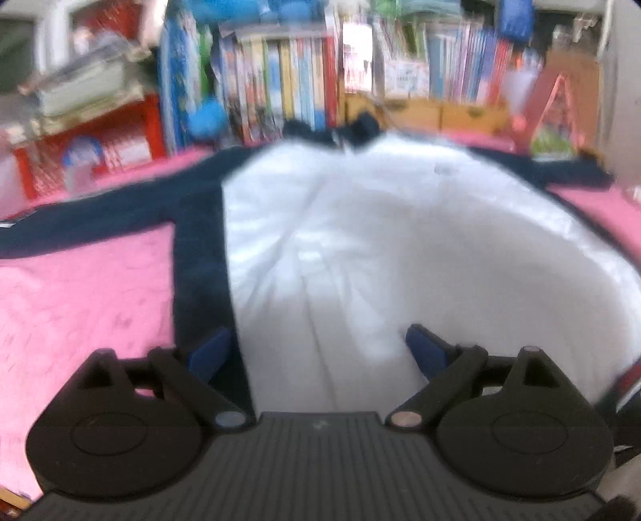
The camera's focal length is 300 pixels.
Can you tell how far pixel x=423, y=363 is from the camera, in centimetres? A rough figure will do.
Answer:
11 centimetres
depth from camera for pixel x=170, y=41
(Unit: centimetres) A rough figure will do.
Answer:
39 centimetres
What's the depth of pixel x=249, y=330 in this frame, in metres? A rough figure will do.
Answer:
0.14 metres
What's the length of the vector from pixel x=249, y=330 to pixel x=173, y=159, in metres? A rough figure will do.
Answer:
0.48 metres
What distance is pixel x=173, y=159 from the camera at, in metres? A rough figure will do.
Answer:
0.49 metres
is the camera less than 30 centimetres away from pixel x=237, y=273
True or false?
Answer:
true
